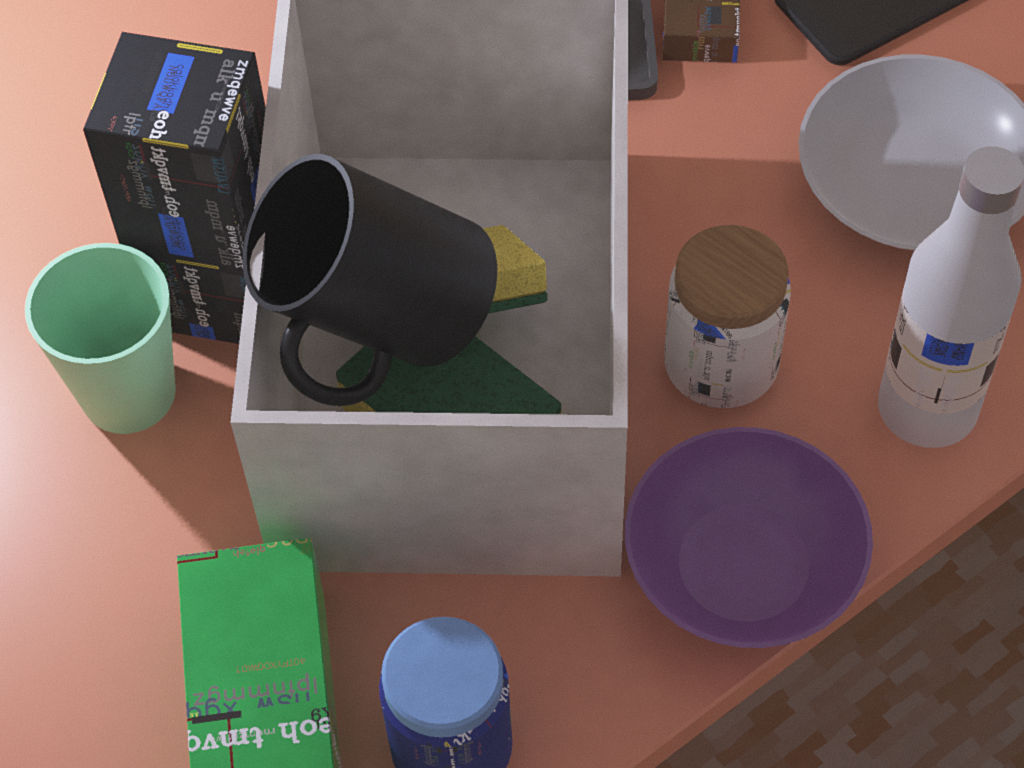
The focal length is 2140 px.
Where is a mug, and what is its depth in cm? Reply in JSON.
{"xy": [379, 277], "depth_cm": 109.2}
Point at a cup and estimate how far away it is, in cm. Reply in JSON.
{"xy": [107, 321], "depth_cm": 127.1}
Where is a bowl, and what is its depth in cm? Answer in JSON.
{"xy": [904, 142], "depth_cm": 136.6}
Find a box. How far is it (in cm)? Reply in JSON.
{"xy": [182, 169], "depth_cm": 115.4}
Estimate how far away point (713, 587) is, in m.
1.207
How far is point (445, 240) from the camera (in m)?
1.123
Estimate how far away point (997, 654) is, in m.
1.970
